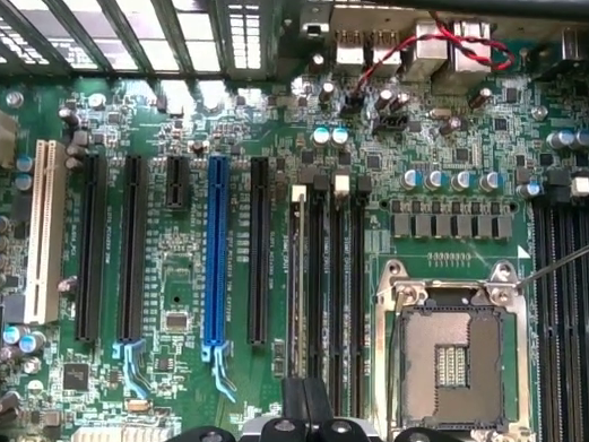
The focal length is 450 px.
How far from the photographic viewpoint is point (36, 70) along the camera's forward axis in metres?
0.217

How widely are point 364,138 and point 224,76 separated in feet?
0.258

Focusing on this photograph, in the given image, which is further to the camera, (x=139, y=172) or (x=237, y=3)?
(x=139, y=172)

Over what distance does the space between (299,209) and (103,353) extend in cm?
11.8

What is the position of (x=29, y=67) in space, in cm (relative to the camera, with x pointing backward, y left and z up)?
(-21.3, 13.2, 7.7)

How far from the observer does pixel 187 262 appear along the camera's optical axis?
0.717ft

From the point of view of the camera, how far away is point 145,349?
21.2 centimetres

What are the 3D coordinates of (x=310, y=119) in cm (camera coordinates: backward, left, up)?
(-23.1, -0.8, 5.2)

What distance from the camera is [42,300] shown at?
0.646 feet

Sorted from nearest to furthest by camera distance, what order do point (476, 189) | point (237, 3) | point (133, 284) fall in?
point (237, 3) < point (133, 284) < point (476, 189)

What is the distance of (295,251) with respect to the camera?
222 mm

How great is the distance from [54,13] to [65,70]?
0.053 metres

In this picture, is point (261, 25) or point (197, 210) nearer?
point (261, 25)

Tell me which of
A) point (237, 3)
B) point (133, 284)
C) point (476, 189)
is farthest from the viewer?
point (476, 189)

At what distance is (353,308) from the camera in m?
0.220

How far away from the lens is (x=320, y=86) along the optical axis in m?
0.233

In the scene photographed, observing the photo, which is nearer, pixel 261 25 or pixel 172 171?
pixel 261 25

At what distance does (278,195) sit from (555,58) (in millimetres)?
151

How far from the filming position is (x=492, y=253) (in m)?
0.230

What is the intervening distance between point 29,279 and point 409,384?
7.36 inches

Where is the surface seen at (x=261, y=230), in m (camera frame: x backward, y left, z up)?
(-0.216, 0.016, -0.004)

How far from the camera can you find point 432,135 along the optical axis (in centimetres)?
23.5

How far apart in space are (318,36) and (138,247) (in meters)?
0.133
